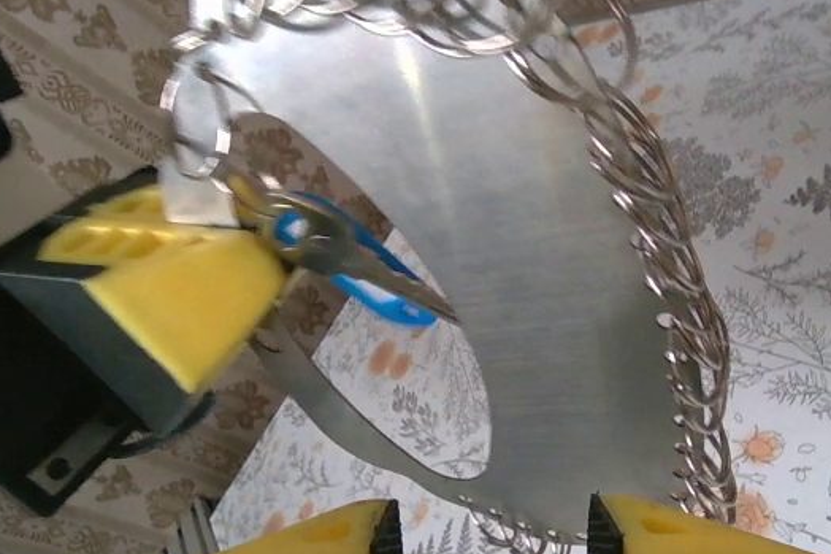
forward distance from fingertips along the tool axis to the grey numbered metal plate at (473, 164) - 39 millimetres
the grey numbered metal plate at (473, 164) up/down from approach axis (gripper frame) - 45 millimetres up
